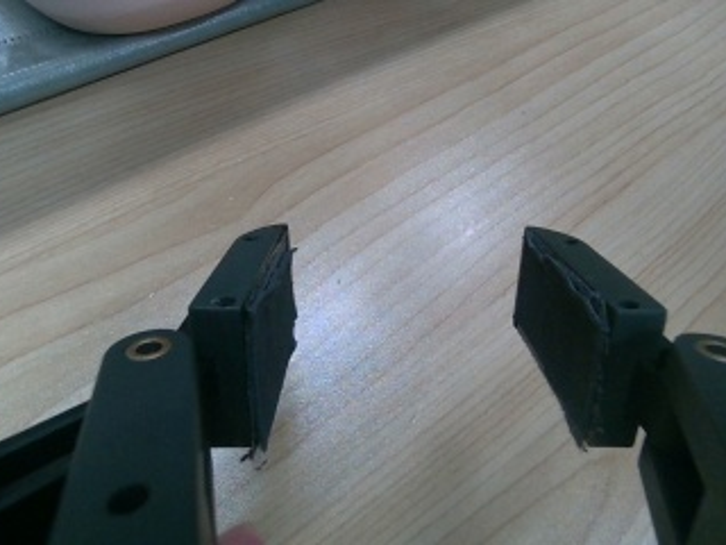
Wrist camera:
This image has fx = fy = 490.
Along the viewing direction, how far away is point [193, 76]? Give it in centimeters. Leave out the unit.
18.2
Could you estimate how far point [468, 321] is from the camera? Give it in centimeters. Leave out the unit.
15.0
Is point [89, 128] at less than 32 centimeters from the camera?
Yes
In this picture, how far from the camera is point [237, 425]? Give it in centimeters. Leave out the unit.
8.0
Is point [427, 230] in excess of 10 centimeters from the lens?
Yes
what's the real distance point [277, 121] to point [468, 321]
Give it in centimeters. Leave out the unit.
9.7
